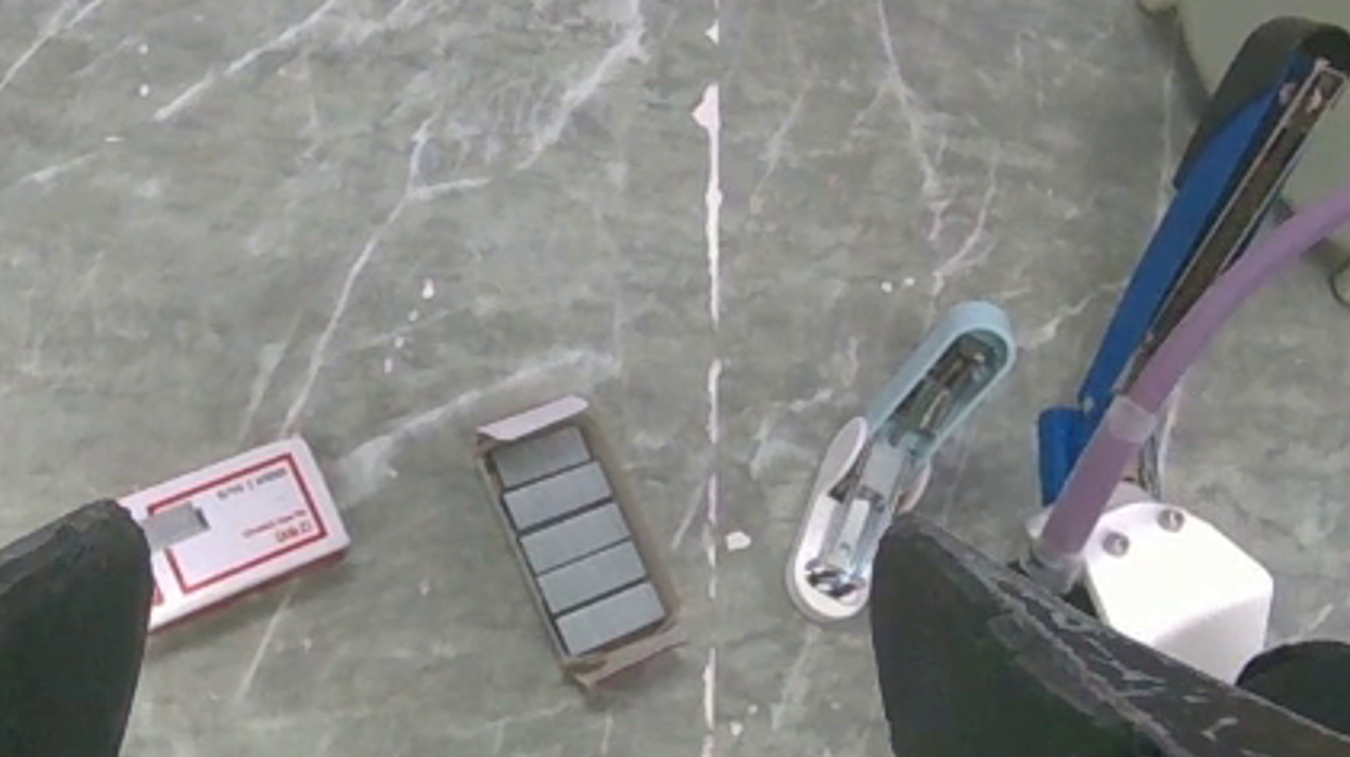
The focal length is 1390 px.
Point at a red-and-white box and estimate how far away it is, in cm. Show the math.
Pixel: (238, 524)
Opposite edges: (205, 466), (252, 589)
Apparent size = sqrt((252 - 205)^2 + (589 - 466)^2) = 132 px
Physical size: about 3.7 cm
Distance = focal length * physical size / apparent size = 1390 * 3.7 / 132 = 39.0 cm
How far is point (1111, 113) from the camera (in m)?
0.585
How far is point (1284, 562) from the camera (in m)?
0.521
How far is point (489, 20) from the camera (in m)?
0.498
